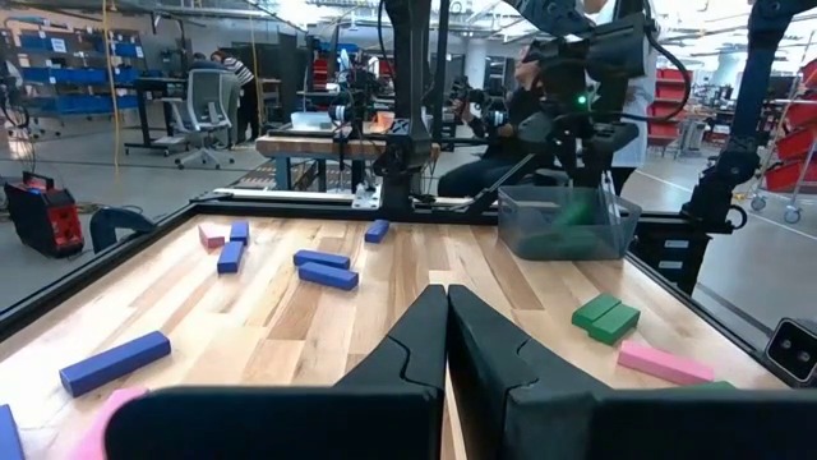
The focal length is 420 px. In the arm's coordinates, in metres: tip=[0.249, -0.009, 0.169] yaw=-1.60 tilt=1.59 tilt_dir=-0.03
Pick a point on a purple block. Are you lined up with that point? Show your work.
Purple block: at (118, 362)
Where the gripper would land if it went straight down: below the picture
Offset right in the picture ≈ -0.250 m
Offset up in the picture ≈ 0.192 m
Picture right, in the arm's axes = (cos(yaw), sin(yaw)) = (cos(-1.60), sin(-1.60)) = (-0.029, -1.000)
Picture up, in the arm's axes = (-sin(yaw), cos(yaw)) = (1.000, -0.029)
Move = offset right × picture right + offset up × picture up = -0.250 × (-0.029, -1.000) + 0.192 × (1.000, -0.029) = (0.199, 0.244) m
Goal = tip + move = (0.249, -0.009) + (0.199, 0.244) = (0.448, 0.235) m
Length of the move = √(0.199² + 0.244²) = 0.315 m
Lined up (within 0.02 m)? 0.315 ≥ 0.02, so no
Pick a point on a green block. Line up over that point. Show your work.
Green block: at (614, 325)
Where the gripper would land if it went straight down: below the picture
Offset right in the picture ≈ 0.212 m
Offset up in the picture ≈ 0.286 m
Picture right, in the arm's axes = (cos(yaw), sin(yaw)) = (cos(-1.60), sin(-1.60)) = (-0.029, -1.000)
Picture up, in the arm's axes = (-sin(yaw), cos(yaw)) = (1.000, -0.029)
Move = offset right × picture right + offset up × picture up = 0.212 × (-0.029, -1.000) + 0.286 × (1.000, -0.029) = (0.280, -0.220) m
Goal = tip + move = (0.249, -0.009) + (0.280, -0.220) = (0.529, -0.229) m
Length of the move = √(0.280² + (-0.220)²) = 0.356 m
Lined up to begin with (within 0.02 m)? 0.356 ≥ 0.02, so no
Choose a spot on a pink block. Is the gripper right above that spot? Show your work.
Pink block: at (642, 358)
Where the gripper would land if it went straight down: below the picture
Offset right in the picture ≈ 0.212 m
Offset up in the picture ≈ 0.230 m
Picture right, in the arm's axes = (cos(yaw), sin(yaw)) = (cos(-1.60), sin(-1.60)) = (-0.029, -1.000)
Picture up, in the arm's axes = (-sin(yaw), cos(yaw)) = (1.000, -0.029)
Move = offset right × picture right + offset up × picture up = 0.212 × (-0.029, -1.000) + 0.230 × (1.000, -0.029) = (0.224, -0.219) m
Goal = tip + move = (0.249, -0.009) + (0.224, -0.219) = (0.473, -0.228) m
Length of the move = √(0.224² + (-0.219)²) = 0.313 m
Lined up (within 0.02 m)? 0.313 ≥ 0.02, so no
